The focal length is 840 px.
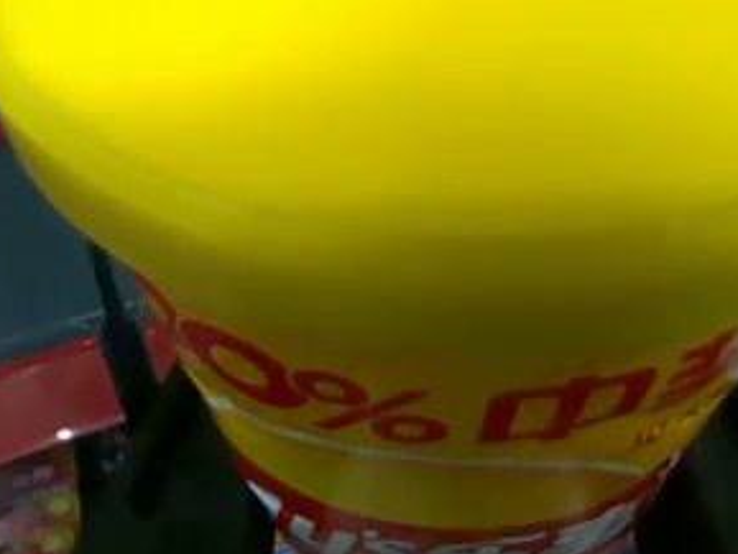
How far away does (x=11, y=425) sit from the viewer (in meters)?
0.33

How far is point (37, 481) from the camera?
28.81 inches

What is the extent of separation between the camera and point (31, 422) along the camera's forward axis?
33.1cm

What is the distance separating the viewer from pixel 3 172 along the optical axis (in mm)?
419
